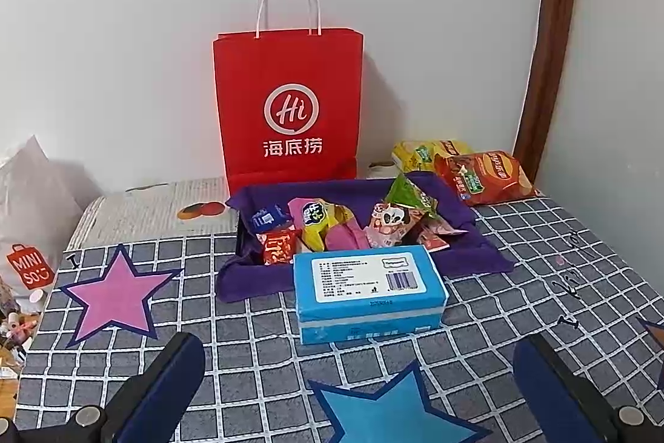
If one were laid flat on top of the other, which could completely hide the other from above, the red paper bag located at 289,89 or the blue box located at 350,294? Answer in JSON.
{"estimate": "the red paper bag"}
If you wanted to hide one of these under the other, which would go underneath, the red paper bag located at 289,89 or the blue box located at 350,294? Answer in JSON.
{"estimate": "the blue box"}
